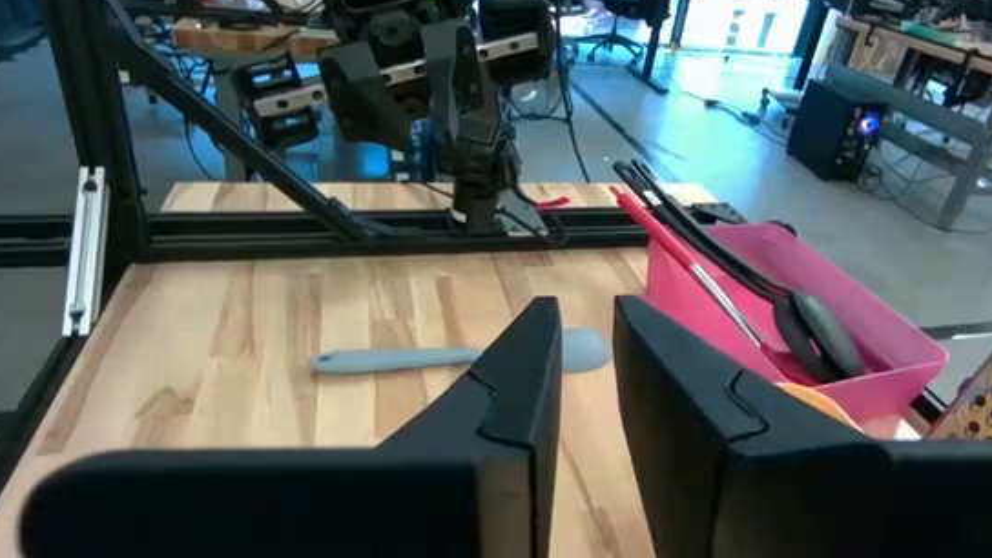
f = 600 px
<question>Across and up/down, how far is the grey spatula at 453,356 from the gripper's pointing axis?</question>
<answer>8.8 centimetres to the left and 24.3 centimetres down</answer>
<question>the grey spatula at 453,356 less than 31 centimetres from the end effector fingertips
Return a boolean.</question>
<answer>False</answer>
